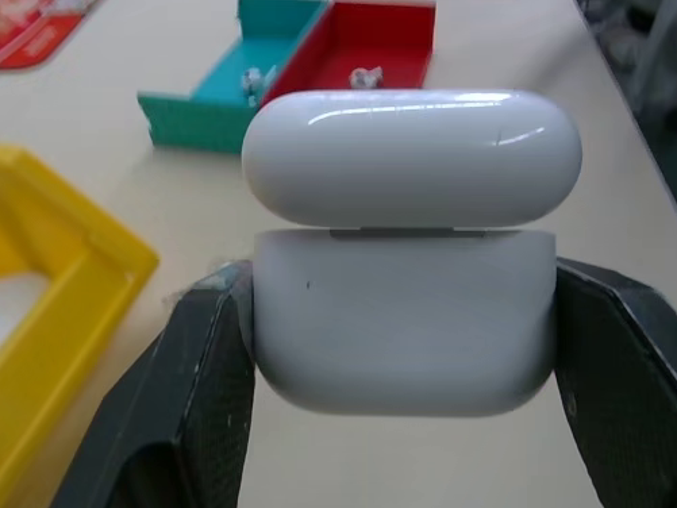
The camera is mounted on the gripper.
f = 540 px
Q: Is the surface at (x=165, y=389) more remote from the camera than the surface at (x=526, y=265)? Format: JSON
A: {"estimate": false}
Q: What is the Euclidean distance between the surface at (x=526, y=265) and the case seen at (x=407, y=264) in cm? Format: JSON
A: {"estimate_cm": 1.9}
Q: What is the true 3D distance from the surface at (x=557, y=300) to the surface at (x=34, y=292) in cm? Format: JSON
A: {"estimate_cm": 21.1}
